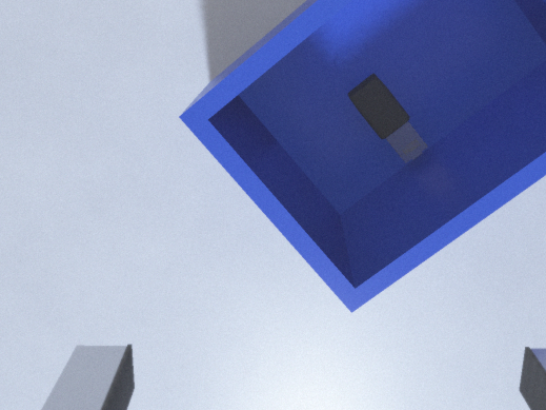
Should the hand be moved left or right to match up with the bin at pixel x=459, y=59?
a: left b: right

b

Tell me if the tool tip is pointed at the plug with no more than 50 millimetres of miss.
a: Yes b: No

a

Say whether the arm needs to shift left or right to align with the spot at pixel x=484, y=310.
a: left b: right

b

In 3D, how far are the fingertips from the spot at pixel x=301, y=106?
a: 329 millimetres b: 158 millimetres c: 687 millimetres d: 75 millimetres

b

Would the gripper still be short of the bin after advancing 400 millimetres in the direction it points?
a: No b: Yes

a

